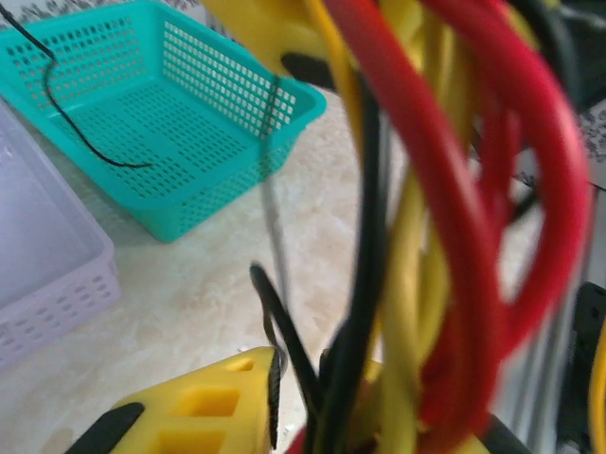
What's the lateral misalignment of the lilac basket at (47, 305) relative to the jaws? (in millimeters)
Probably 191 mm left.
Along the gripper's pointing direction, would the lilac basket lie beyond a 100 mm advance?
Yes
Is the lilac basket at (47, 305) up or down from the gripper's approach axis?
The gripper should go down.
